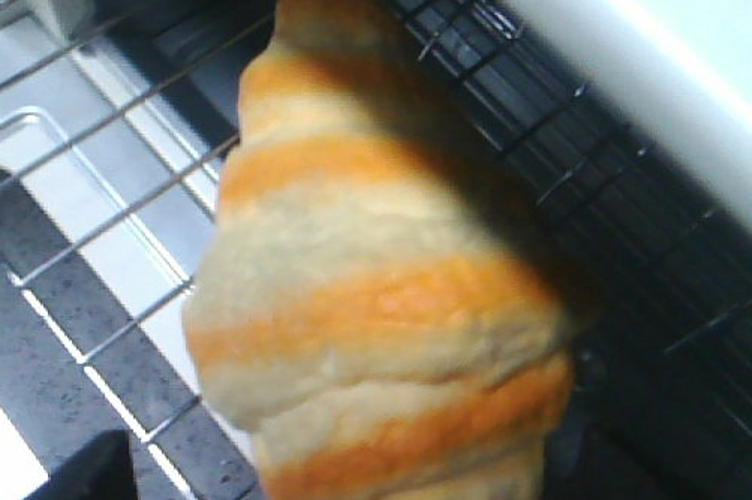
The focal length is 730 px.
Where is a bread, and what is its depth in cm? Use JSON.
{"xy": [385, 313], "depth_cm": 12.9}
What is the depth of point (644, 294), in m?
0.24
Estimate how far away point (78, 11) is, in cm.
22.6
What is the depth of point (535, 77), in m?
0.27
